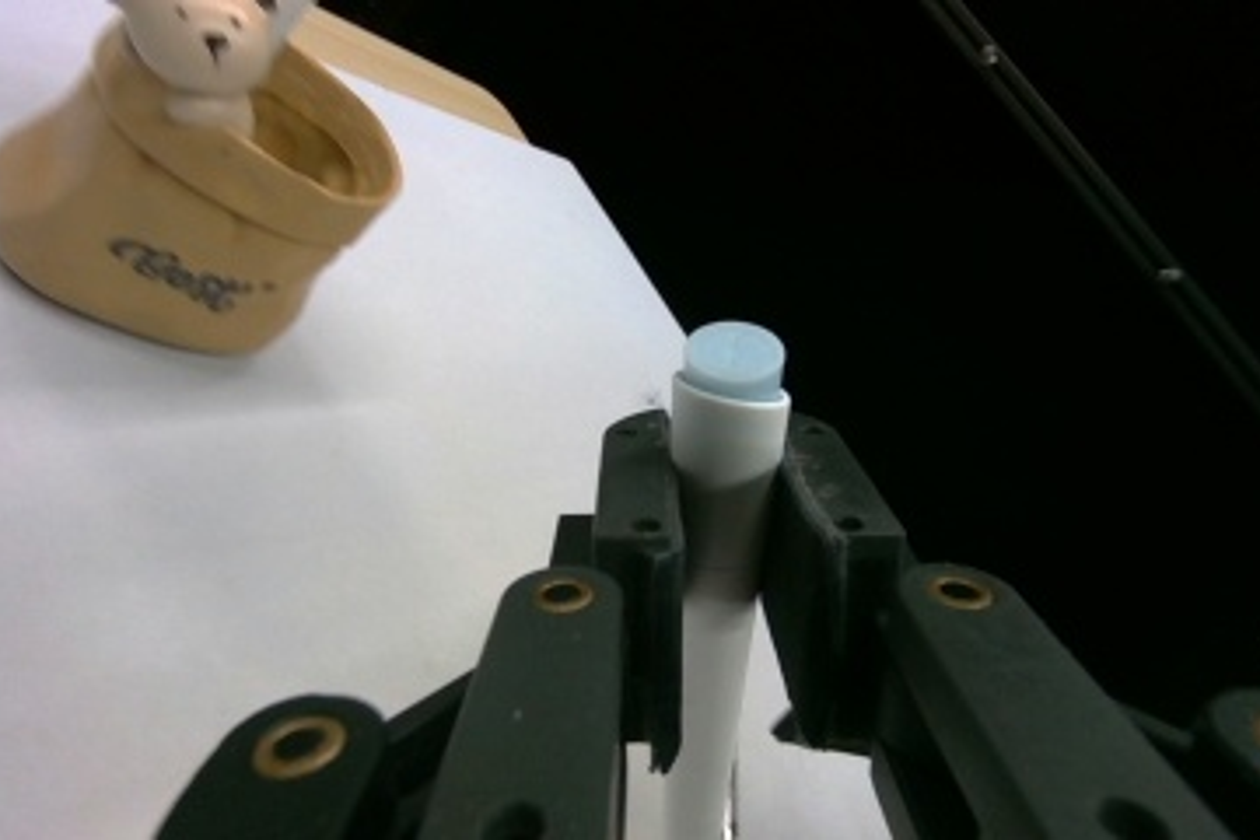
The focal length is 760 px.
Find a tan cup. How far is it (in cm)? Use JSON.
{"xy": [173, 225], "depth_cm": 19.3}
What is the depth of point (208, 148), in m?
0.18
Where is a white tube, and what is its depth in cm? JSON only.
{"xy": [729, 400], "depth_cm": 9.0}
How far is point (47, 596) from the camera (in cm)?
16.7
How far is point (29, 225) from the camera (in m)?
0.19
